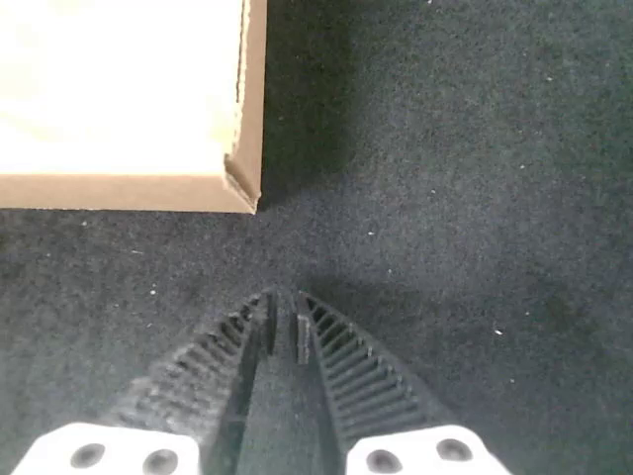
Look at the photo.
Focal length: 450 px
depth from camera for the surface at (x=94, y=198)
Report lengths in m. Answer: 0.123
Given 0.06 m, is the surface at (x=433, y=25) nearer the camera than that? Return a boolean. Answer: false
